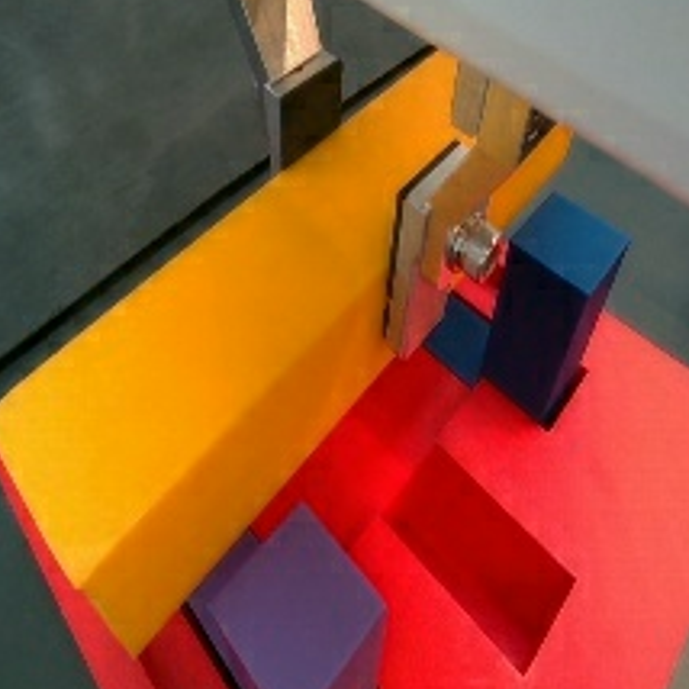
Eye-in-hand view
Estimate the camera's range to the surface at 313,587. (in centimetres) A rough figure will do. I'd estimate 12 centimetres.
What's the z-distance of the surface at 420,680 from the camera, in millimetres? Looks like 157 millimetres.
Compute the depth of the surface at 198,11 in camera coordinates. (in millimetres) It's roughly 362 millimetres from the lens.
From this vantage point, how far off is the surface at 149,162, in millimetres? I'd estimate 341 millimetres.
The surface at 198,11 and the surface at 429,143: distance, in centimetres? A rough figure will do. Best guess: 29 centimetres.
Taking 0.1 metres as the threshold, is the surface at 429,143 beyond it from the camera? Yep.
